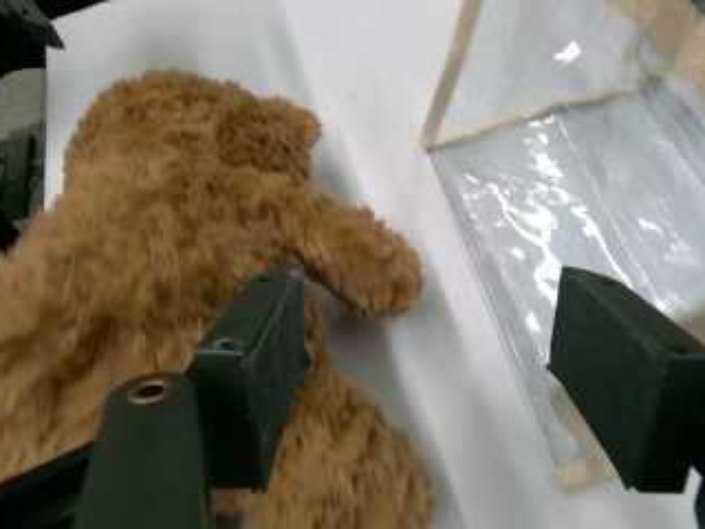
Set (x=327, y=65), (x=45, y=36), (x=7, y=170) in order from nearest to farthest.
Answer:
(x=45, y=36) < (x=327, y=65) < (x=7, y=170)

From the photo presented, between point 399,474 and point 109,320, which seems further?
point 399,474

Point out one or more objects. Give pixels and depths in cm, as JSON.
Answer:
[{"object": "bag", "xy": [622, 166], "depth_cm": 32.7}, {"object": "bear", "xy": [137, 274], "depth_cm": 17.2}]

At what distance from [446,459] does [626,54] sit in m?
0.357

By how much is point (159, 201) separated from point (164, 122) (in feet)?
0.219

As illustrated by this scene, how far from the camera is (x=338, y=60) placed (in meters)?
0.423

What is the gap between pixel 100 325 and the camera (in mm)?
168

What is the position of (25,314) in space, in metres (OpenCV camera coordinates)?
(-0.106, 0.016, 0.162)

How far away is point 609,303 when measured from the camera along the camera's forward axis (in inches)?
3.19

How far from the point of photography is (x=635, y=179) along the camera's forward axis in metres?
0.320

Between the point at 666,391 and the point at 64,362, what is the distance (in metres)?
0.173

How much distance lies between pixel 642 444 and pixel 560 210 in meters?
0.273

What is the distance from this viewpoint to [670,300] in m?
0.274

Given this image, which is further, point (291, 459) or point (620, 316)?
point (291, 459)

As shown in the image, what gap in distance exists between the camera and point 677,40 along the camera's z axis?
38.7 cm

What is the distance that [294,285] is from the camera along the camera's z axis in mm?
96

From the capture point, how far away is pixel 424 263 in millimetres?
312

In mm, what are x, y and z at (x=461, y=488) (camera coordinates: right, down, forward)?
(57, 116, 245)
